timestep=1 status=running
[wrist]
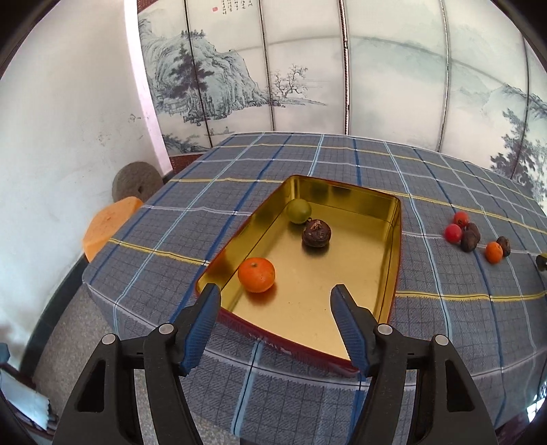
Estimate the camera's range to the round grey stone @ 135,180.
The round grey stone @ 135,180 sits about 133.2 cm away.
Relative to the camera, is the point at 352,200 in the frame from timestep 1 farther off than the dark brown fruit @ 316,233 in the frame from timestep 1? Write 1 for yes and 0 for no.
1
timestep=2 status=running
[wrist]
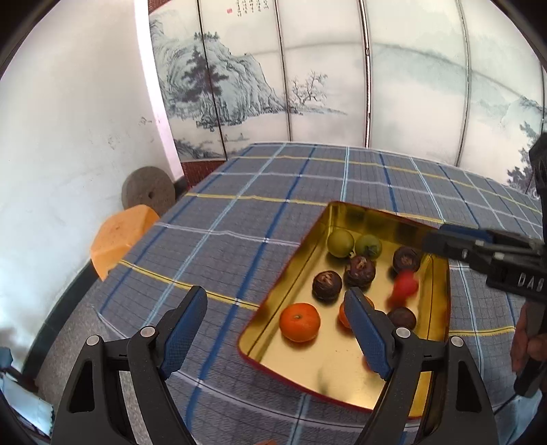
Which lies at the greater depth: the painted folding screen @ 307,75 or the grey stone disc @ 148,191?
The grey stone disc is farther.
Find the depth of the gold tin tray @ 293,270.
Close to 23.3 cm.
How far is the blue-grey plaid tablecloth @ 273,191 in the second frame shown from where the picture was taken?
Approximately 42.3 cm.
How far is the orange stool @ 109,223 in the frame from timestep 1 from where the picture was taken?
Depth: 68.1 cm.
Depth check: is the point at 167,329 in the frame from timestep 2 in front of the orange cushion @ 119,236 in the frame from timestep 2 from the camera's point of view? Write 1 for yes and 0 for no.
1
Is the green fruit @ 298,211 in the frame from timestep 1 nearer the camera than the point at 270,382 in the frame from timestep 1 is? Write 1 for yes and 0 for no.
0
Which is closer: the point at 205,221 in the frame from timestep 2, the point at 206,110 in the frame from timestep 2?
It looks like the point at 205,221 in the frame from timestep 2 is nearer.
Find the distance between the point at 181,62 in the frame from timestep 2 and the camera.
98.2 cm.
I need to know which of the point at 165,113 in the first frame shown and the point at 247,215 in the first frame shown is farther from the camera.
the point at 165,113 in the first frame shown
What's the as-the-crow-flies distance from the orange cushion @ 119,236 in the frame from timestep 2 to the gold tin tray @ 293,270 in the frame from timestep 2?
75.0 cm or so.
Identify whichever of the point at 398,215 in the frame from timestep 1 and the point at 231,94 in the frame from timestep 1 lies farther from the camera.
The point at 231,94 in the frame from timestep 1 is farther.
